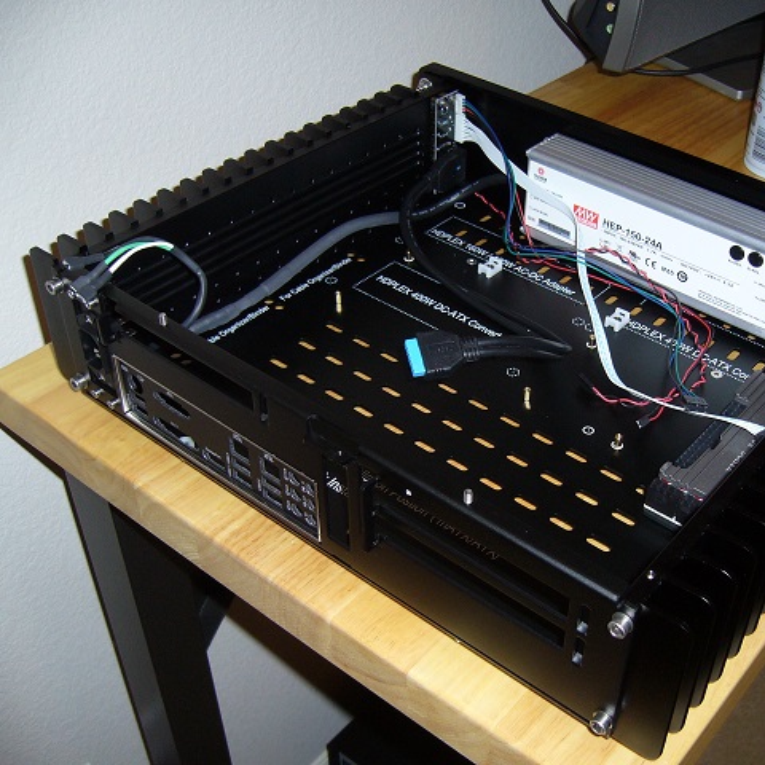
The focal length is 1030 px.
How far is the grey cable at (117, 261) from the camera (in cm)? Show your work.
Endpoints: (72, 281), (203, 308)
Actual span ≈ 7.9 cm
Span in pixels = √((203 - 72)² + (308 - 281)²) = 134 px
Distance from the camera = focal length · actual span / span in pixels = 1030 · 7.9 / 134 = 60.7 cm
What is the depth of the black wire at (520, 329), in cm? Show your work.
Endpoints: (449, 149), (529, 359)
Actual span ≈ 15.6 cm
Span in pixels = √((529 - 449)² + (359 - 149)²) = 225 px
Distance from the camera = focal length · actual span / span in pixels = 1030 · 15.6 / 225 = 71.4 cm
